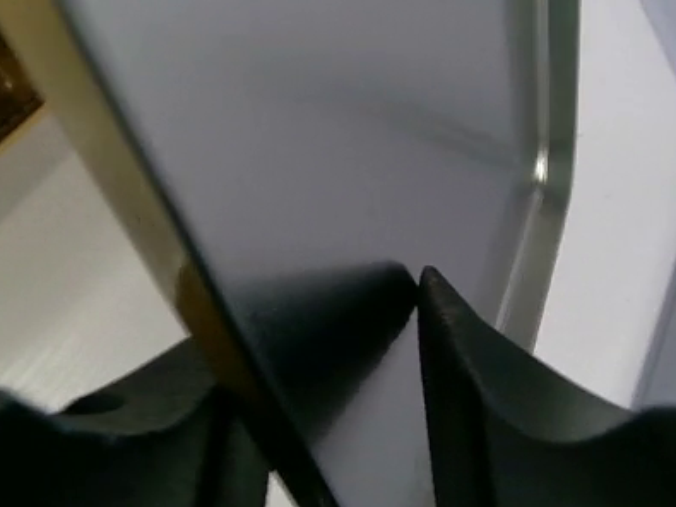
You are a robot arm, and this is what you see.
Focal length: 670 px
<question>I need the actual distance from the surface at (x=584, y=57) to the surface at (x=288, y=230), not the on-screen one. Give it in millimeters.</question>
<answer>roughly 542 mm</answer>
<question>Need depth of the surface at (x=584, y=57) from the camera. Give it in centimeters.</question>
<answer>roughly 57.0 cm</answer>
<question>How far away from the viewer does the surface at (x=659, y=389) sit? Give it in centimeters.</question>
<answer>roughly 66.1 cm</answer>
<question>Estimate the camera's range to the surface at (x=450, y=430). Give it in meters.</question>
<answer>roughly 0.096 m</answer>
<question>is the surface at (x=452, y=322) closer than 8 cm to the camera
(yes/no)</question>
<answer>no</answer>
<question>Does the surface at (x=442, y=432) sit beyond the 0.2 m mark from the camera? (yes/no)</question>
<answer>no</answer>
